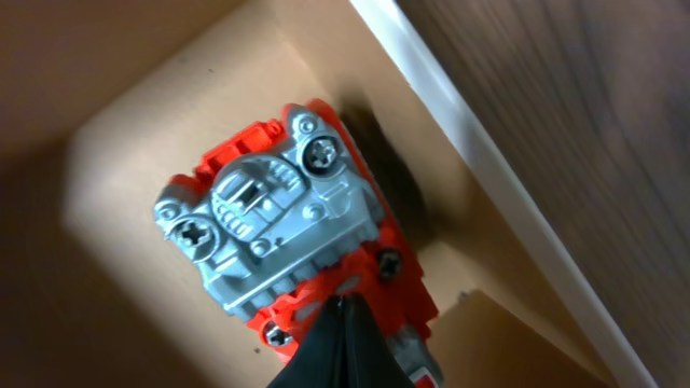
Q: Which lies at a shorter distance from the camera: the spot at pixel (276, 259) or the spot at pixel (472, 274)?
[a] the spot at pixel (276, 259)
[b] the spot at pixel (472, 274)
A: a
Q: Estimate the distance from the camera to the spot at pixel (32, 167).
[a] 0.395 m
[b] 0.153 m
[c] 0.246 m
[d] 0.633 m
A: b
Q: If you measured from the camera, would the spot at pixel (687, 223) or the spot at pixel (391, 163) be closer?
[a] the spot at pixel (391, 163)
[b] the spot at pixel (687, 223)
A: a
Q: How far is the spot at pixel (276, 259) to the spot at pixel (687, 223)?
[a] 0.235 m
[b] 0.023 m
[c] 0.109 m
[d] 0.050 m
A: a
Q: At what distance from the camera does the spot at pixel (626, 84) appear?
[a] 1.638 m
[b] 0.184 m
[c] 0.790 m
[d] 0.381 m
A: b
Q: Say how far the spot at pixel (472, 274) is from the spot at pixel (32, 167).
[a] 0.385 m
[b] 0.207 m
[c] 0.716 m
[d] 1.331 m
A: b
